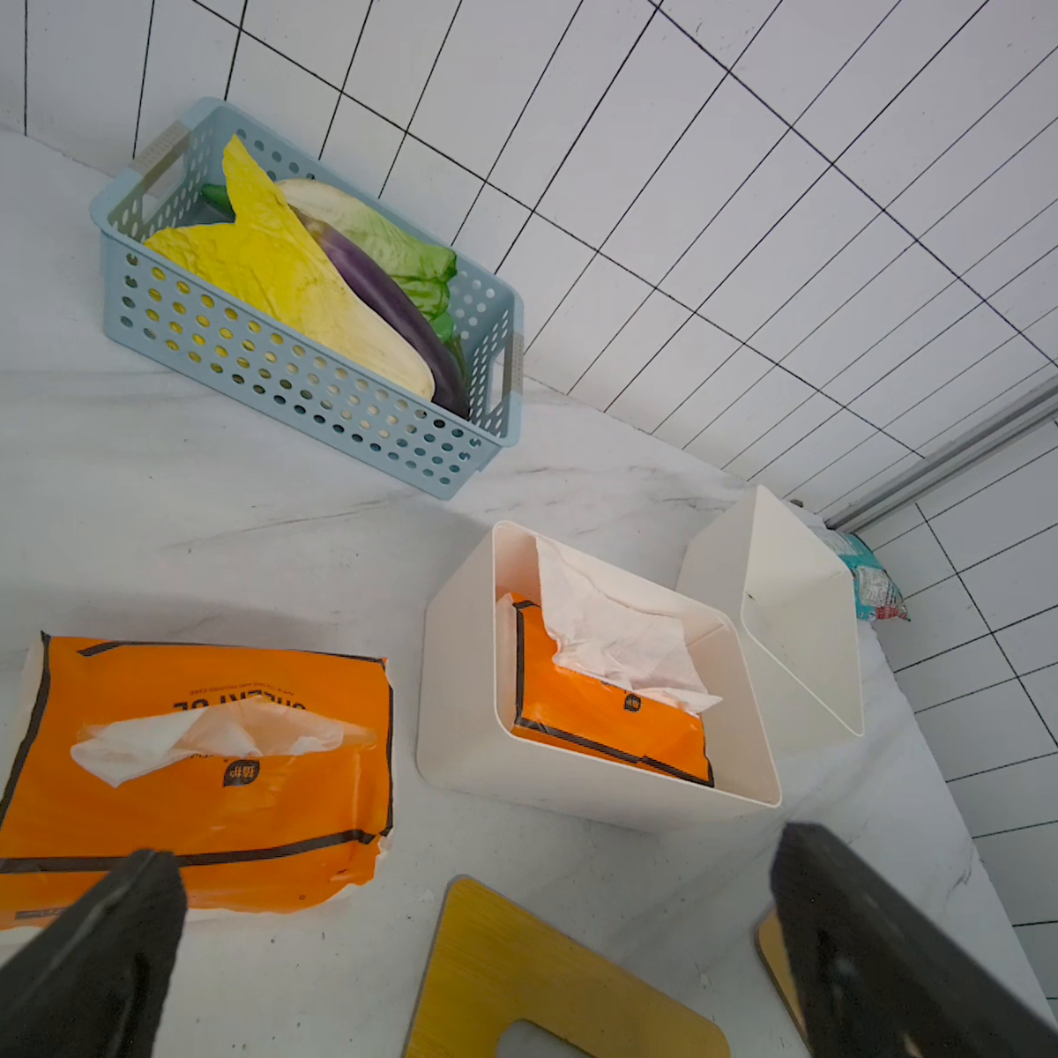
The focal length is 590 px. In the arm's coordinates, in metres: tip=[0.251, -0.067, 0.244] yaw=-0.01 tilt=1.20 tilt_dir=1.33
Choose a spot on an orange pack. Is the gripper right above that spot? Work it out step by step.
Orange pack: pixel (276, 828)
Spot straight below the gripper: (165, 971)
Error right in the image ~ 0.017 m
Error up in the image ~ 0.039 m
Image right, in the arm's axes = (cos(yaw), sin(yaw)) = (cos(-0.01), sin(-0.01)) = (1.000, -0.010)
Image up, in the arm's axes = (-sin(yaw), cos(yaw)) = (0.010, 1.000)
Move = error right * image right + error up * image up = 0.017 * (1.000, -0.010) + 0.039 * (0.010, 1.000) = (0.017, 0.039) m
Goal = tip + move = (0.251, -0.067) + (0.017, 0.039) = (0.268, -0.028) m
Distance to move = sqrt(0.017**2 + 0.039**2) = 0.043 m
Lined up (within 0.02 m)? 0.043 >= 0.02, so no
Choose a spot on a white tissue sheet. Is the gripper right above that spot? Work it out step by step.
White tissue sheet: pixel (252, 725)
Spot straight below the gripper: (165, 971)
Error right in the image ~ -0.002 m
Error up in the image ~ 0.071 m
Image right, in the arm's axes = (cos(yaw), sin(yaw)) = (cos(-0.01), sin(-0.01)) = (1.000, -0.010)
Image up, in the arm's axes = (-sin(yaw), cos(yaw)) = (0.010, 1.000)
Move = error right * image right + error up * image up = -0.002 * (1.000, -0.010) + 0.071 * (0.010, 1.000) = (-0.001, 0.071) m
Goal = tip + move = (0.251, -0.067) + (-0.001, 0.071) = (0.250, 0.004) m
Distance to move = sqrt((-0.001)**2 + 0.071**2) = 0.071 m
Lined up (within 0.02 m)? 0.071 >= 0.02, so no
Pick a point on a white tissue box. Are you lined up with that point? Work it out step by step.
White tissue box: pixel (470, 755)
Spot straight below the gripper: (165, 971)
Error right in the image ~ 0.118 m
Error up in the image ~ 0.088 m
Image right, in the arm's axes = (cos(yaw), sin(yaw)) = (cos(-0.01), sin(-0.01)) = (1.000, -0.010)
Image up, in the arm's axes = (-sin(yaw), cos(yaw)) = (0.010, 1.000)
Move = error right * image right + error up * image up = 0.118 * (1.000, -0.010) + 0.088 * (0.010, 1.000) = (0.119, 0.087) m
Goal = tip + move = (0.251, -0.067) + (0.119, 0.087) = (0.370, 0.020) m
Distance to move = sqrt(0.119**2 + 0.087**2) = 0.147 m
Lined up (within 0.02 m)? 0.147 >= 0.02, so no
